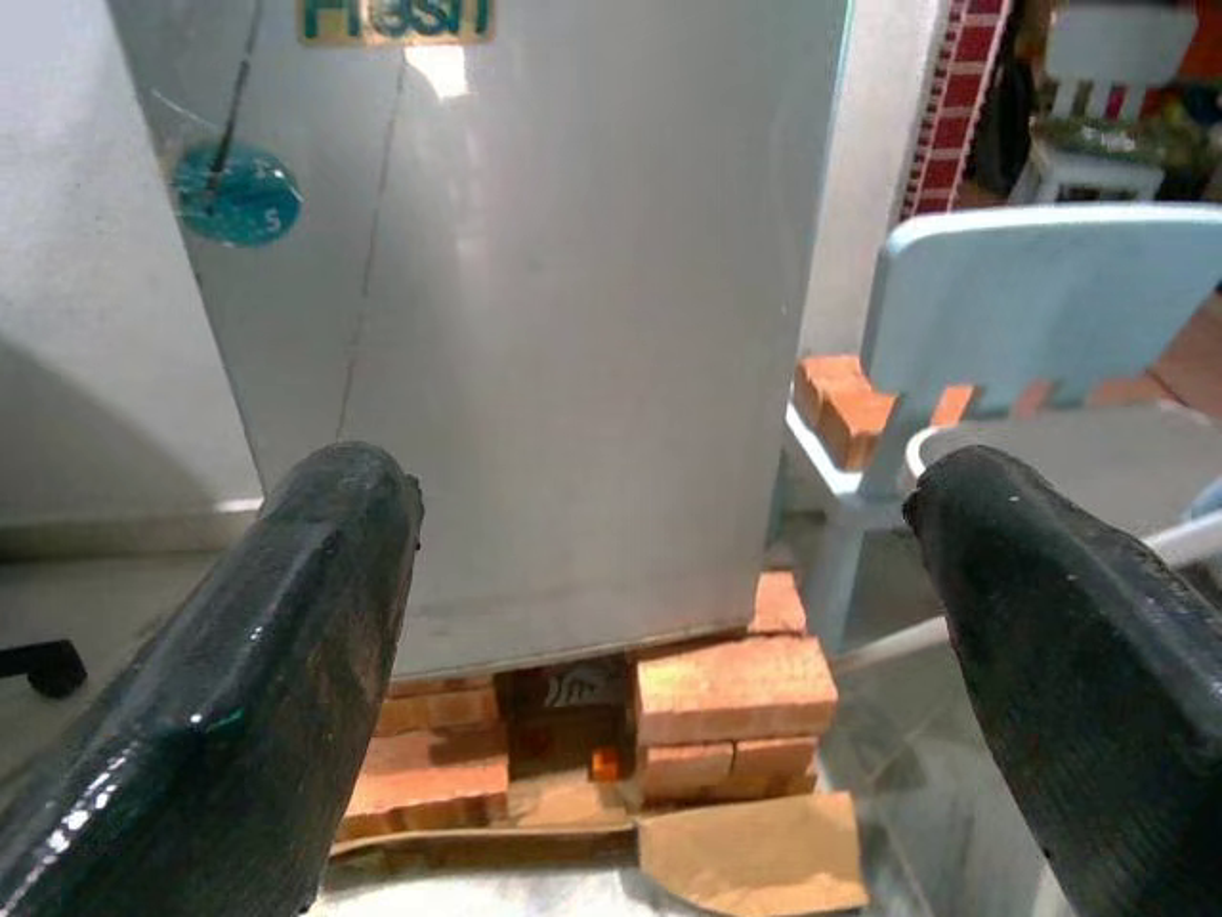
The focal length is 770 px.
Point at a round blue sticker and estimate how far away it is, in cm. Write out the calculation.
Position in the image: (243, 201)
Edge pixels: (224, 243), (248, 147)
Size in pixels = sqrt((248 - 224)^2 + (243 - 147)^2) = 99 px
Real size: about 6.5 cm
Distance from the camera = focal length * real size / size in pixels = 770 * 6.5 / 99 = 50.6 cm
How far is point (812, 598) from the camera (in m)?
1.023
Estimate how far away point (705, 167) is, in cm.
53.8
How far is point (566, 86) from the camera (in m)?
0.485
